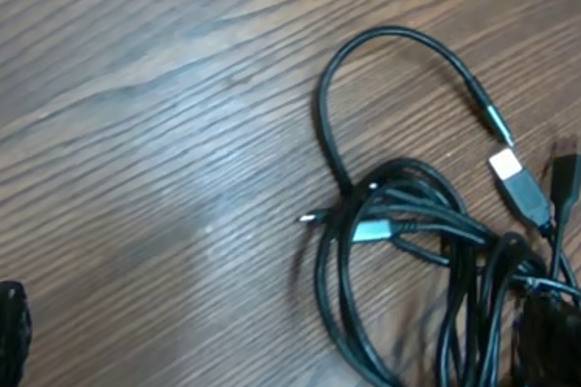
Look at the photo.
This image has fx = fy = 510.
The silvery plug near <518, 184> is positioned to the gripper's right.
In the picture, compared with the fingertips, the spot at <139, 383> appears lower.
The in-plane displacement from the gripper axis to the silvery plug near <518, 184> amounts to 12.1 centimeters to the right and 6.4 centimeters down.
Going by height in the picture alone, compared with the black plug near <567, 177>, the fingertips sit lower.
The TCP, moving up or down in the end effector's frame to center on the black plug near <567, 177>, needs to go 6.2 centimeters down.
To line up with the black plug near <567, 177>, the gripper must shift right.
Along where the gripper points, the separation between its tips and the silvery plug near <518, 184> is 15.1 centimeters.
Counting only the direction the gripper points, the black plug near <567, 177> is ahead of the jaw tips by 15.3 centimeters.
